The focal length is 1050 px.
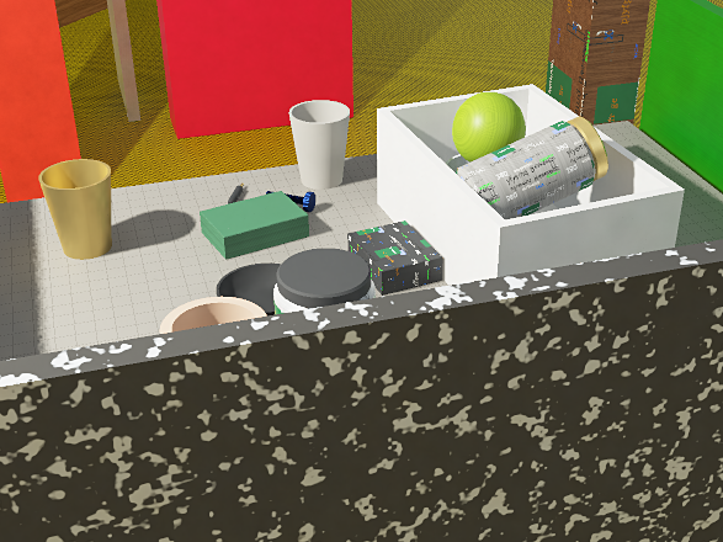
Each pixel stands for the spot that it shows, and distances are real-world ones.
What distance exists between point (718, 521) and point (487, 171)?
1.507ft

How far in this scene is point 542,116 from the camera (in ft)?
3.995

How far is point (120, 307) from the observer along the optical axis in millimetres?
1060

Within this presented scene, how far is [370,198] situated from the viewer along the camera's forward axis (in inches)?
49.50

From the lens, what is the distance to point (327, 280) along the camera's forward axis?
2.933 feet

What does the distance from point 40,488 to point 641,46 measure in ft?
6.818

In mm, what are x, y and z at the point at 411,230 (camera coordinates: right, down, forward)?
(54, -43, 1127)

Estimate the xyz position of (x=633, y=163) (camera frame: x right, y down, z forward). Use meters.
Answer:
(0.277, -0.110, 1.060)

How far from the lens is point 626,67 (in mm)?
2341

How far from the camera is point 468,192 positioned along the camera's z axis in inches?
39.57

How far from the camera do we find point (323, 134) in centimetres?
123.3

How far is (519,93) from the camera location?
1233 mm

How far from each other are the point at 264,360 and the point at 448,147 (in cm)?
77.9

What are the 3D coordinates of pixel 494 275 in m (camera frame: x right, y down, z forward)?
(0.125, 0.004, 0.977)

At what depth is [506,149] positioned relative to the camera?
3.411ft

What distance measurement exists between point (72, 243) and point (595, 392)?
719 mm

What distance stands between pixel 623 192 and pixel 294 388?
2.204 feet

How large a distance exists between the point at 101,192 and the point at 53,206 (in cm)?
5.2
